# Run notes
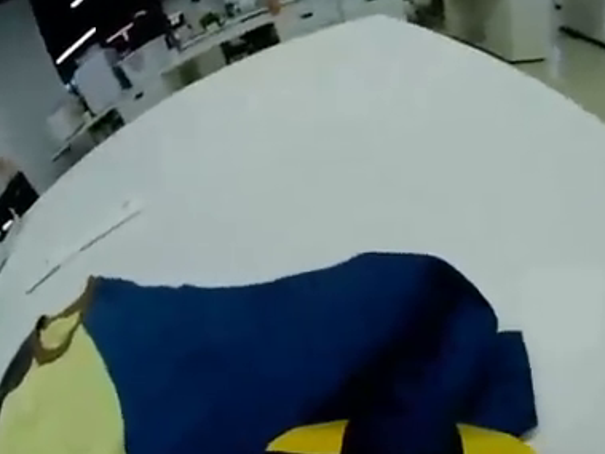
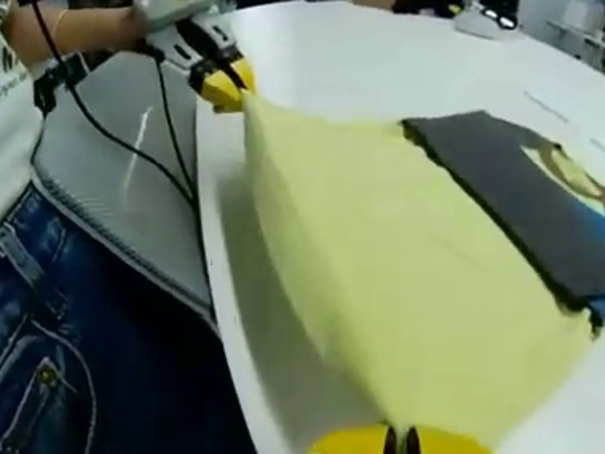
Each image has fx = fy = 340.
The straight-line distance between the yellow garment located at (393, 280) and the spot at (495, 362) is 9 cm.
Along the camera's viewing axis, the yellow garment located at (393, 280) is 24 cm out.
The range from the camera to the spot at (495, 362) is 18 cm.
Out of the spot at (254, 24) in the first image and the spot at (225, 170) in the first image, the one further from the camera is the spot at (254, 24) in the first image.
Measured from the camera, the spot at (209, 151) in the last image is 42 cm away.
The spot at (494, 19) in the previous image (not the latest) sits 204 cm from the camera.
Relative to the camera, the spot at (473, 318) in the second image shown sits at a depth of 20 cm.
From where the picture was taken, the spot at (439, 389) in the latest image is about 18 cm away.
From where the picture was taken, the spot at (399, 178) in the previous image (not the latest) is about 23 cm away.
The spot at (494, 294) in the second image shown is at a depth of 22 cm.
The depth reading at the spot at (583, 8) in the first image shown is 199 cm.
